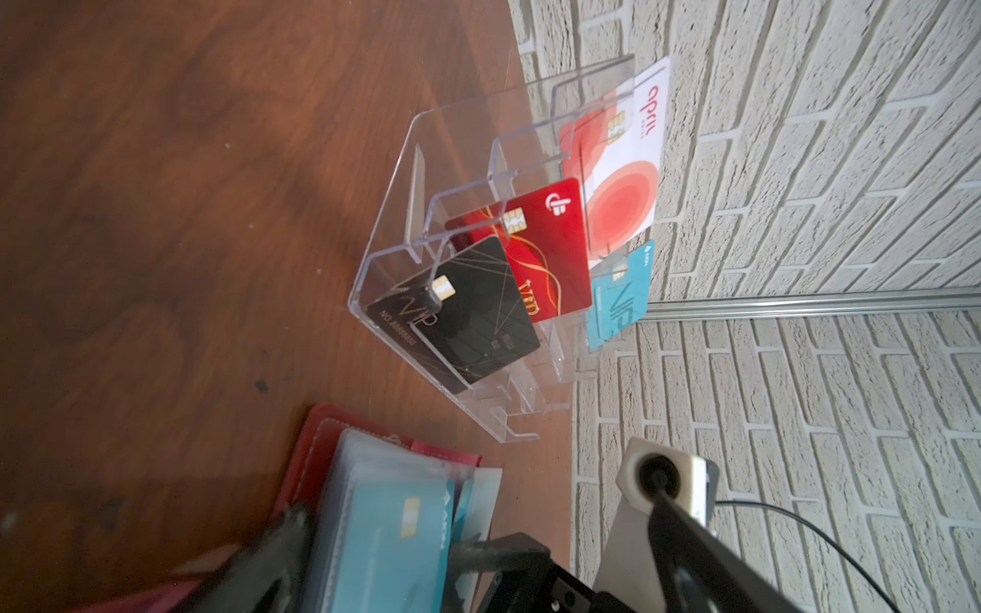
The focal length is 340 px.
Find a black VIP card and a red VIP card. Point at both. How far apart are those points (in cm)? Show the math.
Black VIP card: at (482, 330), depth ≈ 15.9 cm
Red VIP card: at (543, 215), depth ≈ 13.9 cm
Difference in the image plane ≈ 5.1 cm
Depth difference = 15.9 − 13.9 = 2.0 cm
Straight-line distance = √(difference in the image plane² + depth difference²) = √(5.1² + 2.0²) = 5.5 cm
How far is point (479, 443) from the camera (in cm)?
23.5
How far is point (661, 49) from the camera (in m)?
0.382
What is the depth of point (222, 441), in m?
0.082
